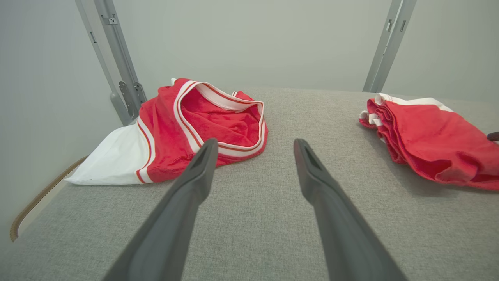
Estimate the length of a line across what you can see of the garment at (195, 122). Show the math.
Real size ≈ 26.8 cm
Opposite edges: (96, 148), (263, 105)
Size in the image = sqrt((263 - 96)^2 + (148 - 105)^2) = 172 px
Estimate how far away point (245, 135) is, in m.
0.28
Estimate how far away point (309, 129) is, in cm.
30.9
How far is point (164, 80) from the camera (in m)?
0.83
